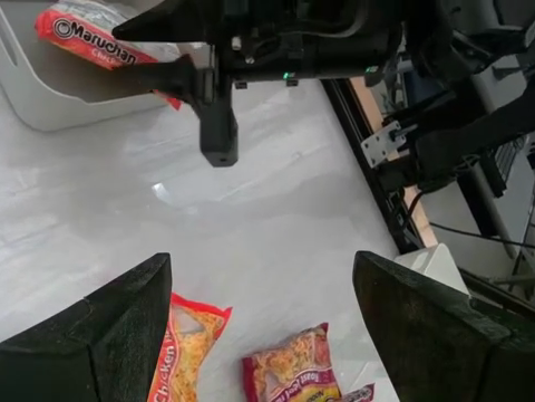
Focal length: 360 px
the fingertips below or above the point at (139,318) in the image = above
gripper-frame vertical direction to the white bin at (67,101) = up
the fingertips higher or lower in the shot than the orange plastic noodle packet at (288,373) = higher
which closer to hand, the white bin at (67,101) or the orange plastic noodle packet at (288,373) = white bin
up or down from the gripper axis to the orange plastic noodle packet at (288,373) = down
